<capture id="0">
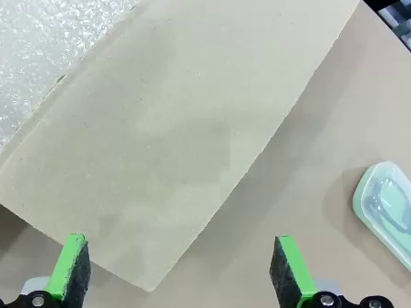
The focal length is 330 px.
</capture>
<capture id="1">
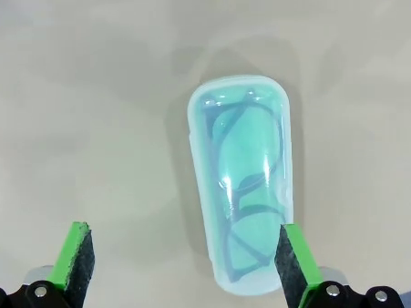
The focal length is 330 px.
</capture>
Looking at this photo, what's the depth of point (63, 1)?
185 mm
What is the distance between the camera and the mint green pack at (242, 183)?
211 mm
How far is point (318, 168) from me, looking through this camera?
225 mm
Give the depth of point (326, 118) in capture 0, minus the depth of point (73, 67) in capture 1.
78 mm
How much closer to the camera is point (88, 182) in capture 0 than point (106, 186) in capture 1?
81 mm
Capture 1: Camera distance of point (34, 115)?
218 mm
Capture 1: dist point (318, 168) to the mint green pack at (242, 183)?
59 mm
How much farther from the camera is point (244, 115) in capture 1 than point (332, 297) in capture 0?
103 mm
